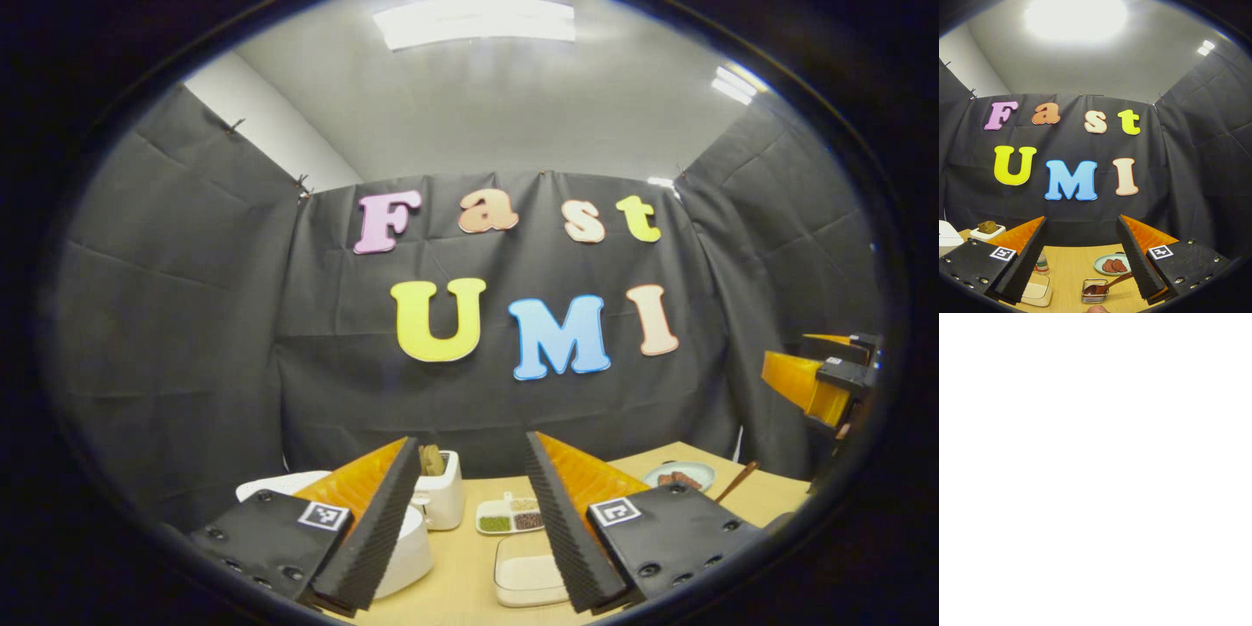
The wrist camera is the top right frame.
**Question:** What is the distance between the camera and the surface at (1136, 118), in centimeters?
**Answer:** 119.2 centimeters

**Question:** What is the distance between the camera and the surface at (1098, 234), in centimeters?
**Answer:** 77.6 centimeters

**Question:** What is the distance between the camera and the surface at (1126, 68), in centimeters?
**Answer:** 182.7 centimeters

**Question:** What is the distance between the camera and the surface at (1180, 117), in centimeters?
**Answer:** 92.8 centimeters

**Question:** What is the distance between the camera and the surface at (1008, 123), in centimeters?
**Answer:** 92.4 centimeters

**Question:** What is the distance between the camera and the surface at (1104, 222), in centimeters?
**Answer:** 81.2 centimeters

